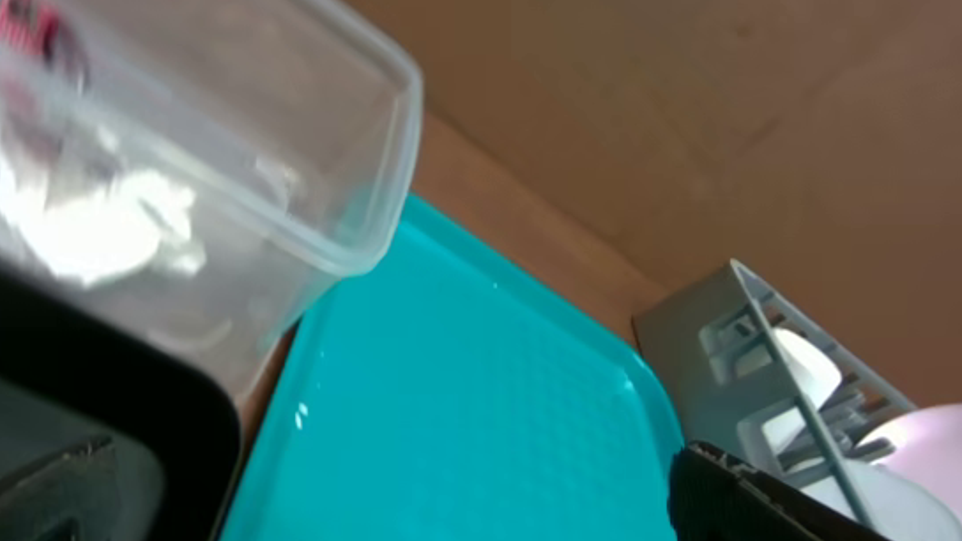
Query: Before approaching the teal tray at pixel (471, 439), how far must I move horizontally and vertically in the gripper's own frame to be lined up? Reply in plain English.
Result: You'd move 3.8 centimetres right and 14.9 centimetres down.
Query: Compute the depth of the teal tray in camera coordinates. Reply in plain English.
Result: 30.8 centimetres.
